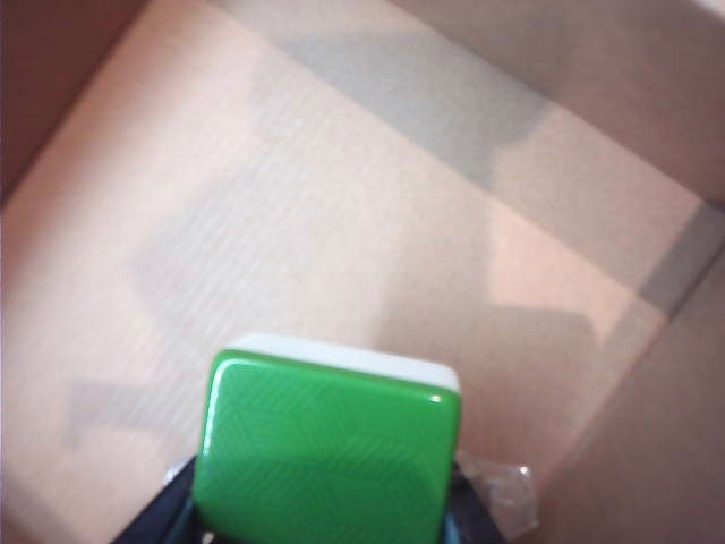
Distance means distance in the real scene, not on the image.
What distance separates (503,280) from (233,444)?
8.3cm

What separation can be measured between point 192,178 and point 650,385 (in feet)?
0.45

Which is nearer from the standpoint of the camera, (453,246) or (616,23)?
(616,23)

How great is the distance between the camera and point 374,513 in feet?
0.28

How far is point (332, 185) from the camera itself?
0.15m

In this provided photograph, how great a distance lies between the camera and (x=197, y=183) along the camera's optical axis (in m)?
0.16

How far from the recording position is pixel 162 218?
0.514ft

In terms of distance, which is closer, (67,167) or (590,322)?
(590,322)

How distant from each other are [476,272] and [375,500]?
73mm

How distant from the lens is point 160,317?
0.15 metres

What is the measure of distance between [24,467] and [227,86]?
0.13 meters

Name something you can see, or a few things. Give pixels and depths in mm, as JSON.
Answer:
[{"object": "pale box floor", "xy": [341, 204], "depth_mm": 148}]

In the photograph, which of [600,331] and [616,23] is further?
[600,331]

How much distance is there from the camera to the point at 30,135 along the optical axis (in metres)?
0.16

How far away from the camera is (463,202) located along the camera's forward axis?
14.2cm

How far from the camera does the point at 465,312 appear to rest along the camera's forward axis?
0.14 metres

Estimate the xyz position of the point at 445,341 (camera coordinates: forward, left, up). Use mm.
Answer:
(141, -20, -19)

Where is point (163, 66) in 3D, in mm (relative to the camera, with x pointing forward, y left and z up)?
(160, 65, 64)
